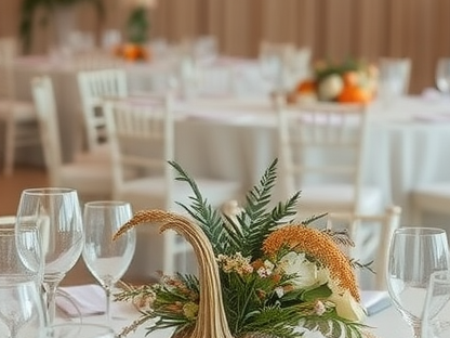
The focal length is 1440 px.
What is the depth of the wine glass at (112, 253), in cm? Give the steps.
Edges: (113, 200), (108, 321)
True size ≈ 19.7 cm
Apparent size = √((113 − 108)² + (321 − 200)²) = 121 px
Distance = focal length × true size ÷ apparent size = 1440 × 19.7 ÷ 121 = 234.4 cm
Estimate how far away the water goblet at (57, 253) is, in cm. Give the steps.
Edges: (34, 189), (52, 322)
True size ≈ 21.9 cm
Apparent size = √((52 − 34)² + (322 − 189)²) = 134 px
Distance = focal length × true size ÷ apparent size = 1440 × 21.9 ÷ 134 = 235.3 cm
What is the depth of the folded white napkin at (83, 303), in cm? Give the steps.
Edges: (55, 301), (105, 301)
True size ≈ 9.4 cm
Apparent size = 105 − 55 = 50 px
Distance = focal length × true size ÷ apparent size = 1440 × 9.4 ÷ 50 = 270.7 cm
